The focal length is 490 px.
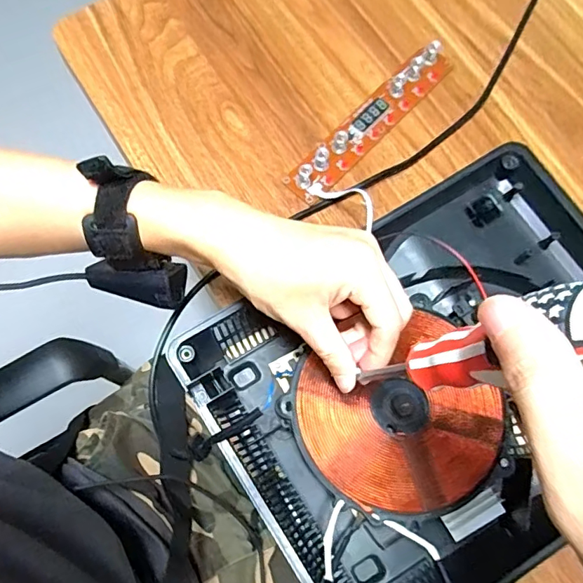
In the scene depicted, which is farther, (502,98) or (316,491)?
(502,98)

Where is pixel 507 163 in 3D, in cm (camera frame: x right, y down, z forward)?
(17.8, -10.2, 45.7)

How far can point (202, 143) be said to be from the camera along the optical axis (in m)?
0.51

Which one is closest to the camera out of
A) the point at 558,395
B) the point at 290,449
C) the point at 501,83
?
the point at 558,395

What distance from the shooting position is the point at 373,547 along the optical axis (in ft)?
1.19

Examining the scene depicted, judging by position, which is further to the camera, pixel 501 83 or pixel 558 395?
pixel 501 83

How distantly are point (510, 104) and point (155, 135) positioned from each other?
0.35 meters

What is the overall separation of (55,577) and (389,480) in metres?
0.24

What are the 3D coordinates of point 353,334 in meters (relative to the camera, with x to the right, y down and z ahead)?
(0.041, 0.032, 0.344)

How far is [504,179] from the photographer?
1.535 feet

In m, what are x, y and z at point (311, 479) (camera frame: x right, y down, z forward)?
(0.016, 0.148, 0.374)

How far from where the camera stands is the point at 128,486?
0.49 meters

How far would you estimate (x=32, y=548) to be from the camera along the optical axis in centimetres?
27.9

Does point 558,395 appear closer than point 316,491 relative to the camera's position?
Yes

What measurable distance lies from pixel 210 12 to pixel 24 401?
1.481 feet

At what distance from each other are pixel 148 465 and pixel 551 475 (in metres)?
0.46

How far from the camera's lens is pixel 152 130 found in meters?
0.51

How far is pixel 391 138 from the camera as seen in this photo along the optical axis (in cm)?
51.6

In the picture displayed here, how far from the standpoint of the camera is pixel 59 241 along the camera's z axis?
341 millimetres

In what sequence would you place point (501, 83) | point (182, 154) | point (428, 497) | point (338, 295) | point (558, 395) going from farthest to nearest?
point (501, 83) > point (182, 154) > point (428, 497) > point (338, 295) > point (558, 395)

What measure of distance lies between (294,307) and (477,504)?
20.9 cm

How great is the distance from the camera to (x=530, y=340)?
15.4 centimetres

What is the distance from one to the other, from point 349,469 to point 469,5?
1.641 ft
